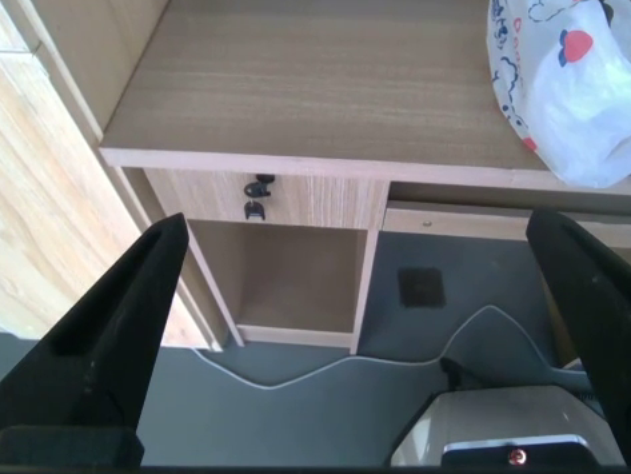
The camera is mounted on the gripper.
Query: Along the viewing direction, how far away is the surface at (231, 262)?
Result: 883 mm
Query: Find a black handle. Give the pixel, then the depth in mm.
Result: (256, 195), 494 mm
Query: how far away is the surface at (258, 47) from the camera in this shot
Result: 559 mm
